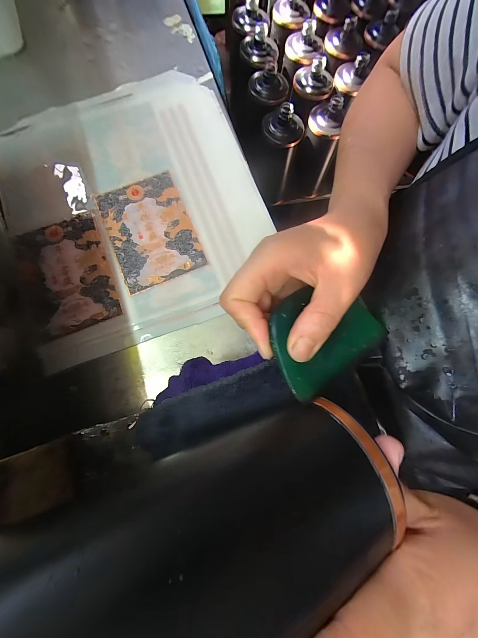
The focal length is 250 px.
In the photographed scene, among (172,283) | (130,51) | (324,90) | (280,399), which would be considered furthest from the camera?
(324,90)

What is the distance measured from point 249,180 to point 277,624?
354 mm

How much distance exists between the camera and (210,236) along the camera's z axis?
0.30m

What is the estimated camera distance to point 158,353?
0.910ft

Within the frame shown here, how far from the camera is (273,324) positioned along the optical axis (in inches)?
6.15

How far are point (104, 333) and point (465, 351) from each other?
0.31 m

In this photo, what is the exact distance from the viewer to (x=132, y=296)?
0.29 metres

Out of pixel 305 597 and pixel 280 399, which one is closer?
pixel 305 597

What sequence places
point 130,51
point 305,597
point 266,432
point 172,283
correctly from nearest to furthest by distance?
point 305,597
point 266,432
point 172,283
point 130,51

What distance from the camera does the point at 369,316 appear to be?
18.2 centimetres

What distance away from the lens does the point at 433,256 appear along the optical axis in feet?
0.53

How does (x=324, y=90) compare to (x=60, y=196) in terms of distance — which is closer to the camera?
(x=60, y=196)

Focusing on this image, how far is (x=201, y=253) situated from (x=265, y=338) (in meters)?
0.18

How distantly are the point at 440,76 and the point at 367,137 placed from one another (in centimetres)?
5.6

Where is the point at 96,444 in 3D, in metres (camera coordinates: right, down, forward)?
(-0.108, 0.096, 0.192)

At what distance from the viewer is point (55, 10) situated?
0.36 metres

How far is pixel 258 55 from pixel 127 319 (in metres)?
0.63

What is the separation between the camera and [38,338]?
274 millimetres

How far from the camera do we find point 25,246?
29.6 cm

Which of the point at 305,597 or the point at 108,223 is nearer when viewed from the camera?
the point at 305,597

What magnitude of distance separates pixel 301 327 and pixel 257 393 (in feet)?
0.18

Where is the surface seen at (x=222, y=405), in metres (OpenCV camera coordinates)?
(-0.011, 0.057, 0.165)

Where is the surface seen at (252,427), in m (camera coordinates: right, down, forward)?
(0.007, 0.058, 0.133)
